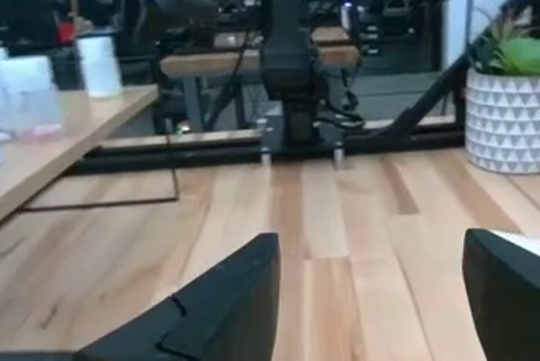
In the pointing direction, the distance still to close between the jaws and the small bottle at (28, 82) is 0.28 m.
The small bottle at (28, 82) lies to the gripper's left.
